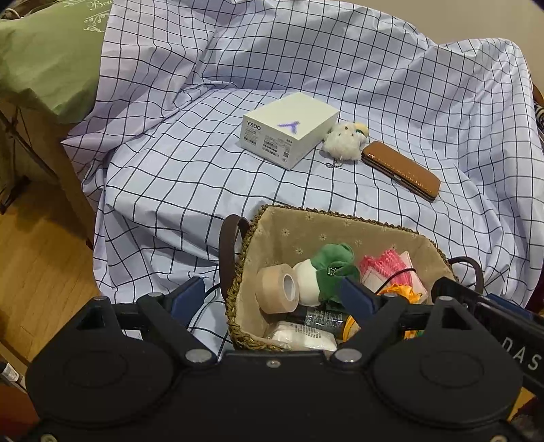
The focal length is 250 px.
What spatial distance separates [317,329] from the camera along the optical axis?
234mm

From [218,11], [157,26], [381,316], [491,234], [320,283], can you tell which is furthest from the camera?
[218,11]

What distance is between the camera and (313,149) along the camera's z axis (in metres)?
0.41

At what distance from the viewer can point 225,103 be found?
0.47m

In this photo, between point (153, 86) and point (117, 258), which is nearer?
point (117, 258)

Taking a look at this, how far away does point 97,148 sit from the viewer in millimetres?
312

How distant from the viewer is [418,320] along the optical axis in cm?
8.2

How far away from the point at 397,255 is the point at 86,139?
1.510 feet

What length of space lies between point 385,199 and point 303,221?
13.2cm

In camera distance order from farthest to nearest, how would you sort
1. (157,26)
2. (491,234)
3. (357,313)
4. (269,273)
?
(157,26)
(491,234)
(269,273)
(357,313)

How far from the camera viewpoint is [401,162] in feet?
1.31

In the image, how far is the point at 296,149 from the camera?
334 mm

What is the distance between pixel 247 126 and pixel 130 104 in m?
0.23

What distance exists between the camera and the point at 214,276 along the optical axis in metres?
0.30

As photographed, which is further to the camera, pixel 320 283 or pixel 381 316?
pixel 320 283

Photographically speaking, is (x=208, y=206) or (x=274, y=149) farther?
(x=274, y=149)

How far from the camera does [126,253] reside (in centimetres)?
33.2

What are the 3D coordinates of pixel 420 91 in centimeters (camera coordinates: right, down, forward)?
(34.3, -30.6, 46.9)

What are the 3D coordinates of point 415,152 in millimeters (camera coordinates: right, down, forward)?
(311, -152, 483)

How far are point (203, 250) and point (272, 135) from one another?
17.7 cm

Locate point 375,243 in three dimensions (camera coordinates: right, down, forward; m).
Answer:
(0.126, 0.028, 0.298)

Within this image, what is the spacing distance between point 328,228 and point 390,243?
0.09 meters

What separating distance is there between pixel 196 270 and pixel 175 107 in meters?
0.32
